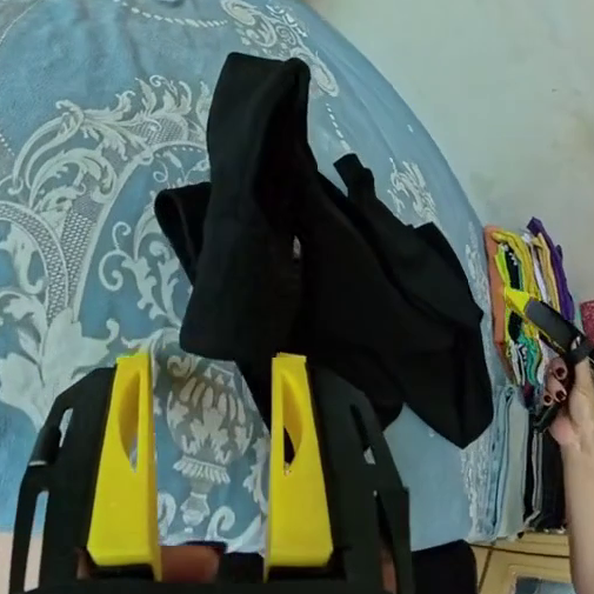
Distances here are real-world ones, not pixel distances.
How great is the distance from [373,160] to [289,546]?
0.55 m

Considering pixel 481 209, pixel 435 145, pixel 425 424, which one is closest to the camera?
pixel 425 424

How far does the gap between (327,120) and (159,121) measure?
282 millimetres

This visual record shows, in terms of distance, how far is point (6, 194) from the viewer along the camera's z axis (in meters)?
0.14

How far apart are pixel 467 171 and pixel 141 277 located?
1.04m

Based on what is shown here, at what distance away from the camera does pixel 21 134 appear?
0.15 m

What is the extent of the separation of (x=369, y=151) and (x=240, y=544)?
0.55 m

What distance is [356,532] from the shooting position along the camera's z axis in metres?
0.06

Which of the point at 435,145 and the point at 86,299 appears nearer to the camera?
the point at 86,299

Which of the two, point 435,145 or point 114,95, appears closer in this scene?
point 114,95

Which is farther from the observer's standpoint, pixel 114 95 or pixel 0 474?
pixel 114 95

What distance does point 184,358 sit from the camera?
7.82 inches

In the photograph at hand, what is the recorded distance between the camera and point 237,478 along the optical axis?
0.20 metres

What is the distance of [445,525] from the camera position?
0.45 m

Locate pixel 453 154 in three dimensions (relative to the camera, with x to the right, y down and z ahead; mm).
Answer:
(466, -417, 903)

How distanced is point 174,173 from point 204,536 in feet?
0.85

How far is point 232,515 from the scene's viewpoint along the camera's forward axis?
0.605 ft

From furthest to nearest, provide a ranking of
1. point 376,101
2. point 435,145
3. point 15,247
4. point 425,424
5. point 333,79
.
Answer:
point 435,145, point 376,101, point 333,79, point 425,424, point 15,247

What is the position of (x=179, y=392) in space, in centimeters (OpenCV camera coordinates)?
(-7.2, 5.8, 18.9)

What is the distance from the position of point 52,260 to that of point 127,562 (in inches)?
6.64

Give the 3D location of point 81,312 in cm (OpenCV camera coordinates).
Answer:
(-11.8, 0.4, 15.8)

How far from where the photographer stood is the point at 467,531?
1.719ft

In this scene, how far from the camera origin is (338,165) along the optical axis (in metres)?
0.41
